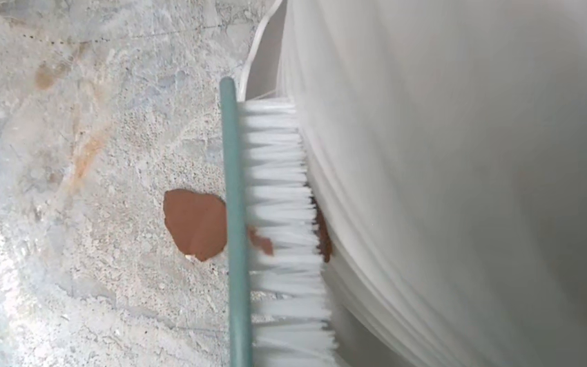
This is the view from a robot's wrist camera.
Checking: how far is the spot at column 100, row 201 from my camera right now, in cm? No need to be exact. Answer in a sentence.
Measured from the camera, the spot at column 100, row 201 is 18 centimeters away.

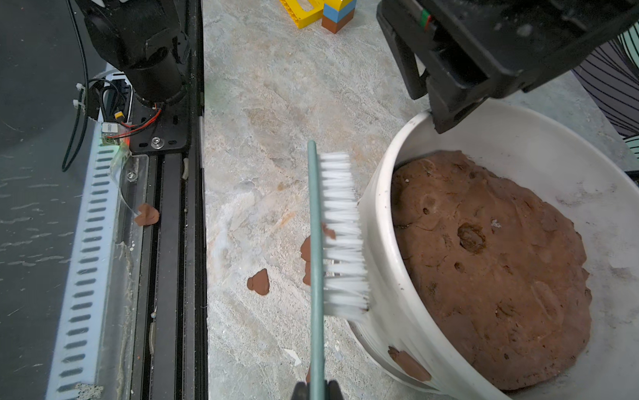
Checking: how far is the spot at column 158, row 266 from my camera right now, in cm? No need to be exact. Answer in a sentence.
Measured from the camera, the spot at column 158, row 266 is 27 centimeters away.

